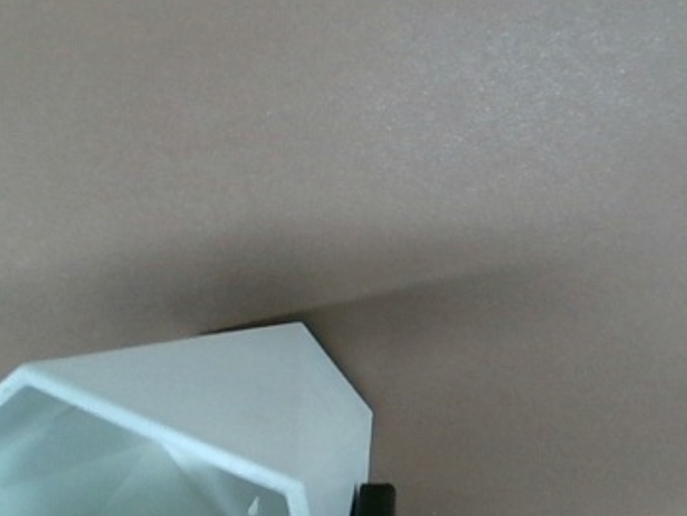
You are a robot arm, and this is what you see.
A straight line from the surface at [183, 349] to the surface at [387, 126] would be 0.078 m long.
Measured from the camera, the surface at [593, 387] is 0.198 m away.
In camera coordinates, the surface at [183, 349] has a depth of 0.165 m.
